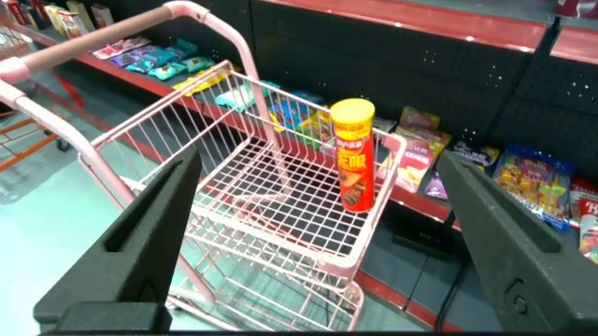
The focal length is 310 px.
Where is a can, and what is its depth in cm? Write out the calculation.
Pixel: (355, 153)
Opposite edges: (336, 155), (373, 155)
Apparent size = 373 − 336 = 37 px
Actual size ≈ 6.1 cm
Distance from the camera = focal length × actual size / apparent size = 310 × 6.1 / 37 = 51.1 cm
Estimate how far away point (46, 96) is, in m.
2.059
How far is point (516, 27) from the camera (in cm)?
45.6
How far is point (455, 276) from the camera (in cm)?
100.7
